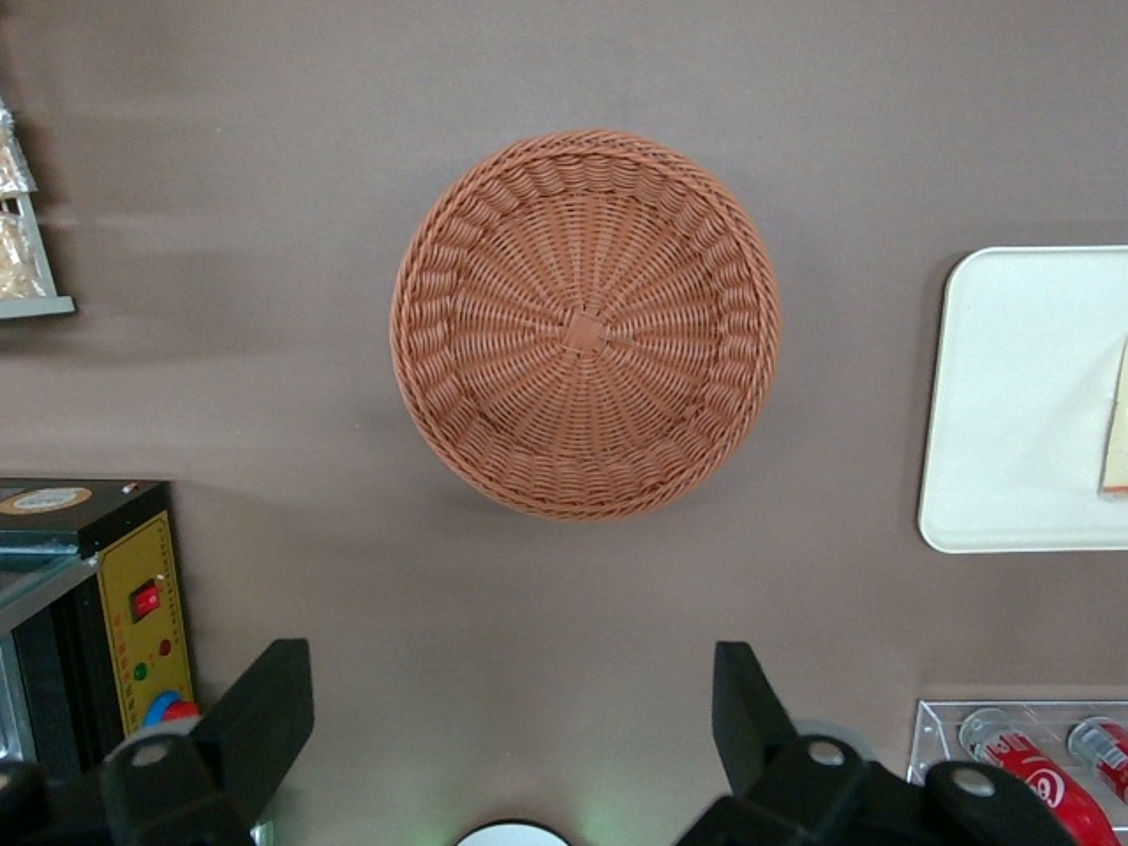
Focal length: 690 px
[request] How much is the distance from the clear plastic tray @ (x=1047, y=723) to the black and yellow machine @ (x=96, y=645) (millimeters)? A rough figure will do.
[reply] 840 millimetres.
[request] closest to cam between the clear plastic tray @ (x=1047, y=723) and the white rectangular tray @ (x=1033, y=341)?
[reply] The white rectangular tray.
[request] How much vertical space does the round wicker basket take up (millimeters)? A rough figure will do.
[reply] 59 millimetres.
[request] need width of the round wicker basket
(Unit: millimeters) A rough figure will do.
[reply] 288 millimetres.
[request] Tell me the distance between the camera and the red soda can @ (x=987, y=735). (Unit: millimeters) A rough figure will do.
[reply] 634 millimetres.
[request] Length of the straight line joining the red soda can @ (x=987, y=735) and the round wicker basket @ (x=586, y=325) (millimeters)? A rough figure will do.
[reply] 535 millimetres.
